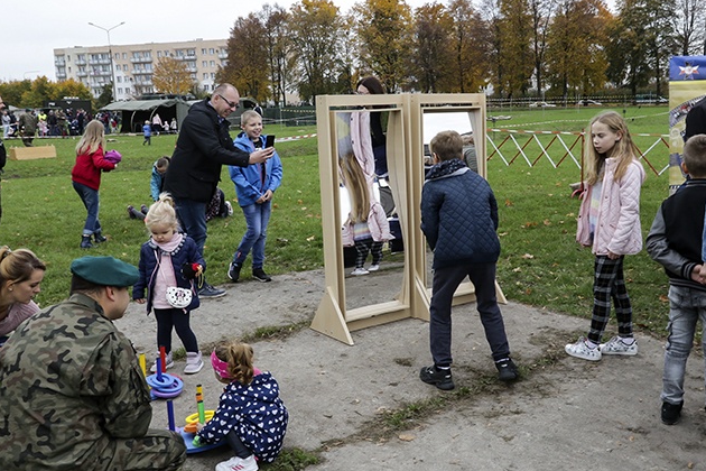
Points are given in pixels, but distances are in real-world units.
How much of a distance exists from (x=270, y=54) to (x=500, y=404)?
66.9 metres

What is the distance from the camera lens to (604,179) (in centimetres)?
496

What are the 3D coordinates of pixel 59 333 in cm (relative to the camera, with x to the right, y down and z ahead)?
(-124, 41, 291)

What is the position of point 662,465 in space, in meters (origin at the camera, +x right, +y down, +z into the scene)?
(1.65, 1.22, 3.61)

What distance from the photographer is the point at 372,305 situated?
6.27 metres

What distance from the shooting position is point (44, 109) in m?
63.9

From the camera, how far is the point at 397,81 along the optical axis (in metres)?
62.6

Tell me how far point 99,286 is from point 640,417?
10.6ft

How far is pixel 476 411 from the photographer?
4396mm

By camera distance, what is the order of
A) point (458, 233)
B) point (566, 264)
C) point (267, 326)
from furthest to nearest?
1. point (566, 264)
2. point (267, 326)
3. point (458, 233)

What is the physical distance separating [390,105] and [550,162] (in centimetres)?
1285

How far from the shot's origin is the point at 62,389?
2.89 metres

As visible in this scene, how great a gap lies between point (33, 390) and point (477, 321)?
419 cm

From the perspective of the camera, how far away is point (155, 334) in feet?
20.1

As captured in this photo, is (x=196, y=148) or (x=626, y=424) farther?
(x=196, y=148)

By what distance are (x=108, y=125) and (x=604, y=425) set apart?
52.9m

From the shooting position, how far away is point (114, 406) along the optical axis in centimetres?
301

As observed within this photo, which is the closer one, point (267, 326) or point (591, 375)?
point (591, 375)

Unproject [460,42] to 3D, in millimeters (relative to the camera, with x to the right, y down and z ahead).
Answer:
(10195, -18411, 64034)

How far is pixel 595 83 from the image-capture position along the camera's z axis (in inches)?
2465

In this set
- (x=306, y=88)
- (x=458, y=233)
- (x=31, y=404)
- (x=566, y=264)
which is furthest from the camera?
(x=306, y=88)

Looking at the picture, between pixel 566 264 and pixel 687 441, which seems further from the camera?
pixel 566 264

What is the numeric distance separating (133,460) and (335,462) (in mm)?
1130
